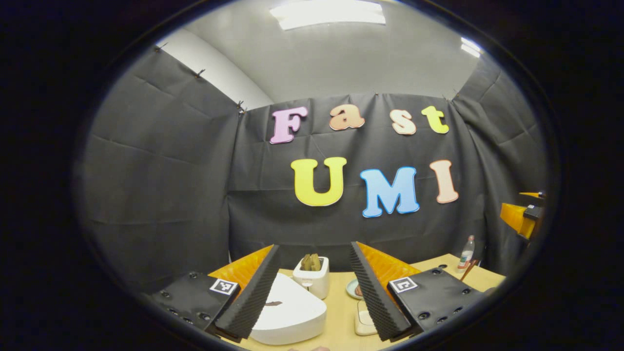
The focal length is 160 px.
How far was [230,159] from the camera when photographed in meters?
1.16

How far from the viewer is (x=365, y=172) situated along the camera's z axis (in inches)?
34.36

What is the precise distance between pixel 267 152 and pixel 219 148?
0.40 m

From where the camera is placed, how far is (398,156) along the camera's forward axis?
840 millimetres

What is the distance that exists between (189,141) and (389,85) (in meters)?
2.86

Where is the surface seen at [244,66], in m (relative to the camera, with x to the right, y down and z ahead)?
(-1.187, -2.168, 1.832)

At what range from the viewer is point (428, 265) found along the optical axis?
1.773ft

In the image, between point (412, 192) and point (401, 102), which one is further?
point (401, 102)

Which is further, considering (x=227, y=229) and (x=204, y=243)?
(x=227, y=229)

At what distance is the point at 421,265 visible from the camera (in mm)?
564

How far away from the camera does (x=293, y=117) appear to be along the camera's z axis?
44.74 inches

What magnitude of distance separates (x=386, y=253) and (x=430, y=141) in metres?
0.84

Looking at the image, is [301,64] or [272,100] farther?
[272,100]

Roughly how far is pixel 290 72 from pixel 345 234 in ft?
9.20

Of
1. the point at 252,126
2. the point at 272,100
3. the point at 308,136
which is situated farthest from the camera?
the point at 272,100

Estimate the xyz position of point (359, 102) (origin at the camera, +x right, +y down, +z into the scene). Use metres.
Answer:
(0.352, -0.646, 1.020)

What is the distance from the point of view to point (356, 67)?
1.76 metres

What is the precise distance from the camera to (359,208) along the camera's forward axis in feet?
2.74

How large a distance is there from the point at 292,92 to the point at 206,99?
7.427 ft

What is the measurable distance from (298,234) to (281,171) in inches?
18.61

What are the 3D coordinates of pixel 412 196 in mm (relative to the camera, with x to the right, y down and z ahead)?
(561, 123, 745)

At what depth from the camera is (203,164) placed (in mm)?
874

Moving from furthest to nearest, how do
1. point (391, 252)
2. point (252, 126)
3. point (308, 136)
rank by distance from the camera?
point (252, 126)
point (308, 136)
point (391, 252)
